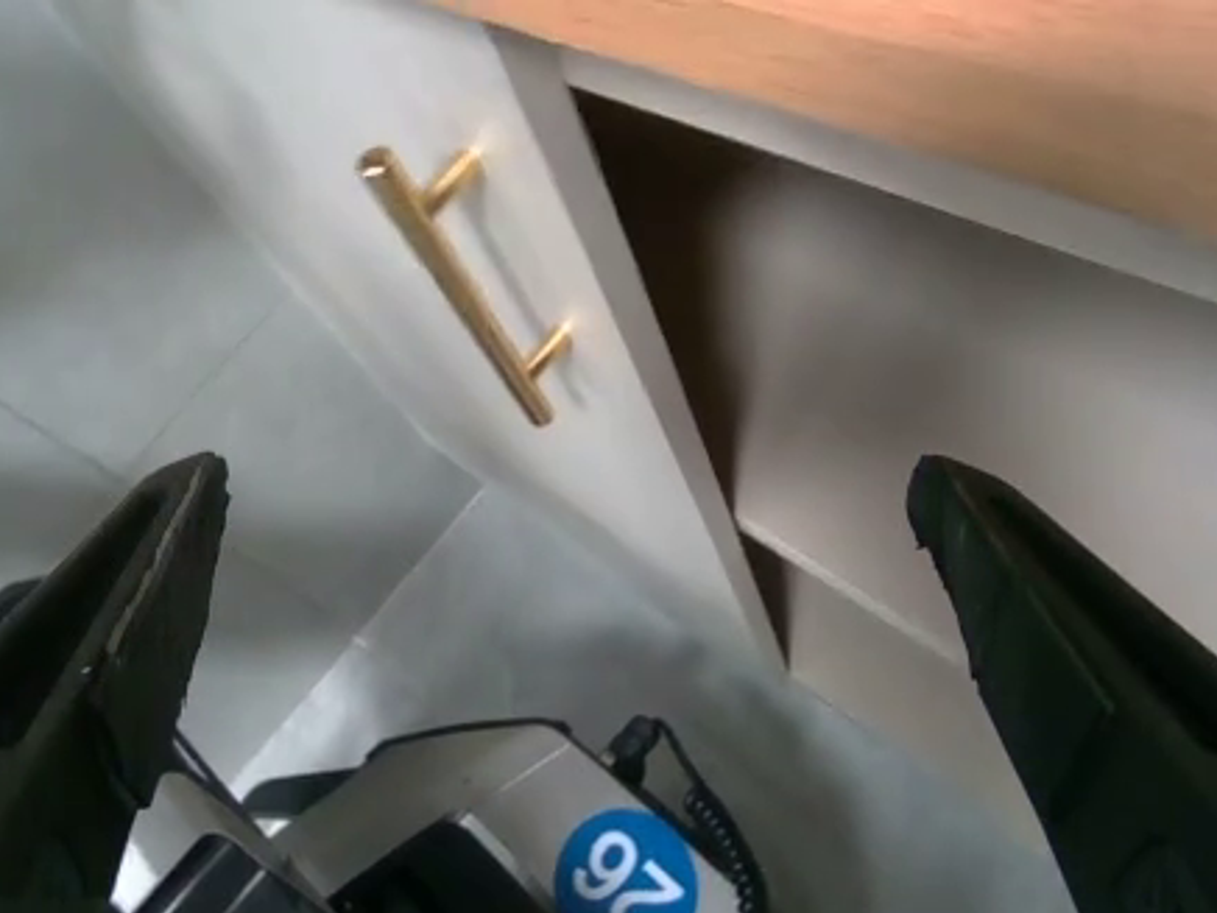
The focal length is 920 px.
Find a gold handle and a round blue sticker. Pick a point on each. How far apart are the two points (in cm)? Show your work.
Gold handle: at (414, 199), depth ≈ 29.4 cm
Round blue sticker: at (626, 869), depth ≈ 65.0 cm
Gap in the image plane ≈ 37.8 cm
Depth gap = 65.0 - 29.4 = 35.6 cm
Straight-line distance = √(gap in the image plane² + depth gap²) = √(37.8² + 35.6²) = 51.9 cm
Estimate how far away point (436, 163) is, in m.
0.323
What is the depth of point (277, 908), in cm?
46.5
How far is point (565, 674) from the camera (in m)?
0.981
